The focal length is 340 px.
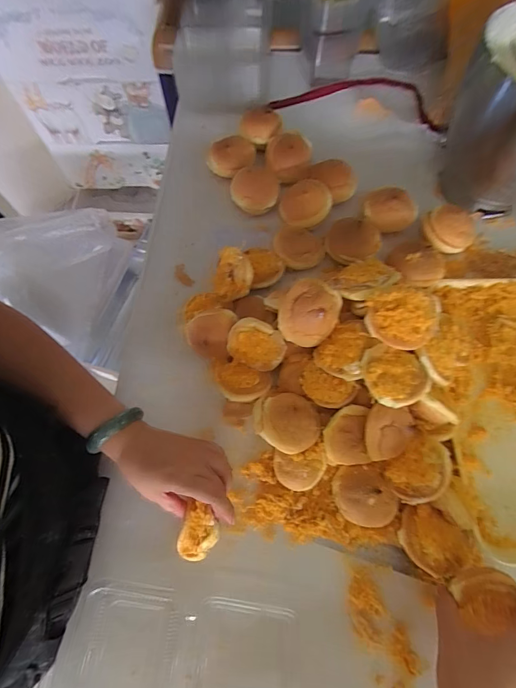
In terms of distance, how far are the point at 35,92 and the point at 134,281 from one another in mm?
748

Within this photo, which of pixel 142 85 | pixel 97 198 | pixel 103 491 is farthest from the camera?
pixel 97 198

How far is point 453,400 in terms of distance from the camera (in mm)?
469

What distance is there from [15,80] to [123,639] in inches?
58.34

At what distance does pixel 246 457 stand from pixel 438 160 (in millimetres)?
649

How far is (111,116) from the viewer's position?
1.198 metres

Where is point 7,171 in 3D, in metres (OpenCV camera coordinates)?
(-0.986, -0.681, 1.326)

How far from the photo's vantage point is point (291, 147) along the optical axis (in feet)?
2.017

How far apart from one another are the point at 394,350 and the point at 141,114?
1277 millimetres

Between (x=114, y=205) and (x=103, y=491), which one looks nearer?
(x=103, y=491)

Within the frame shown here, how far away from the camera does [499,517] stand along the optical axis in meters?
0.419

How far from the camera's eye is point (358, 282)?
444mm

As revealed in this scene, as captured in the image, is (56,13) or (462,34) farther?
(56,13)

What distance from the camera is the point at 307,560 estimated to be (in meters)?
0.407

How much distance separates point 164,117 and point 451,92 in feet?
3.064

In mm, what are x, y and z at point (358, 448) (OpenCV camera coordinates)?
(120, 125, 400)

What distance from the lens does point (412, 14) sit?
66.0 cm

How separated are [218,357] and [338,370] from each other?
168 millimetres

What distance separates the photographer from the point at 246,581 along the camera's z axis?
0.405 meters

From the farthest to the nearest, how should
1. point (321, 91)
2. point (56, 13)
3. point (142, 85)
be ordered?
point (142, 85) → point (56, 13) → point (321, 91)

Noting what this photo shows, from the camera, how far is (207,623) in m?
0.386

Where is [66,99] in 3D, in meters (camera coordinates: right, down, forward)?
(-0.642, -0.821, 1.128)

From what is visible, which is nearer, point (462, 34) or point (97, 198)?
point (462, 34)
